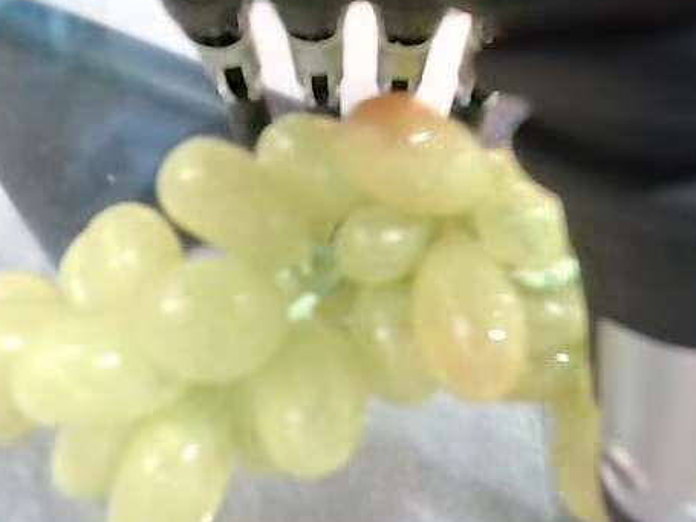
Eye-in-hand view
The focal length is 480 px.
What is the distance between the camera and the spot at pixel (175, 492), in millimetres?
From the lens, the spot at pixel (175, 492) is about 103mm away.

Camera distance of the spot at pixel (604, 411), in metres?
From the lens, the spot at pixel (604, 411) is about 0.065m away.

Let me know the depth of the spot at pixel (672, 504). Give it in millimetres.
The depth of the spot at pixel (672, 504) is 62mm.

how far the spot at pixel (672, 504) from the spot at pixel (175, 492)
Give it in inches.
Measured point to point, the spot at pixel (672, 504) and the spot at pixel (175, 492) are 3.5in apart.

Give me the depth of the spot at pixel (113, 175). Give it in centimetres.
Seen from the camera, the spot at pixel (113, 175) lies at a depth of 24.2cm.

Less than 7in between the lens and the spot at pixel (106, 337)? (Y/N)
Y

